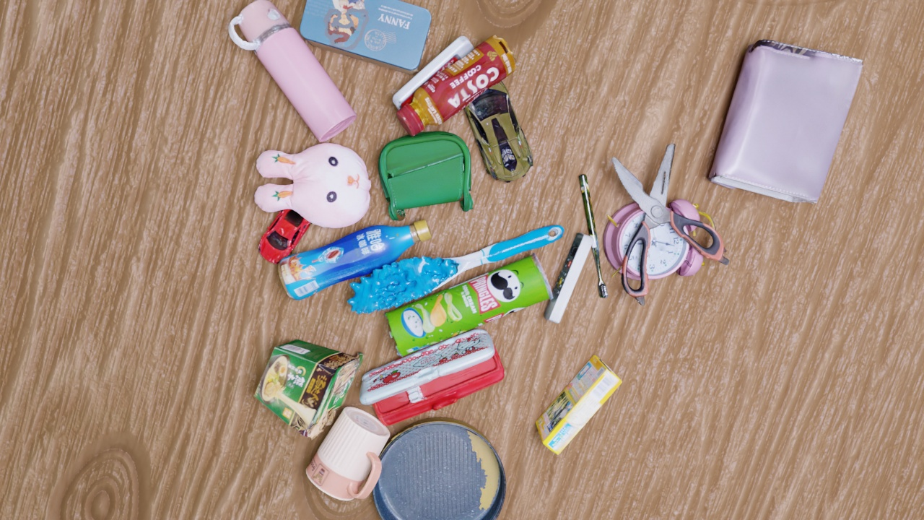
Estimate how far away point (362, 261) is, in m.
0.91
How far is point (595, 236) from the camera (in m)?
0.96
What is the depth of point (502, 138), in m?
0.92
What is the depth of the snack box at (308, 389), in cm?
94.3
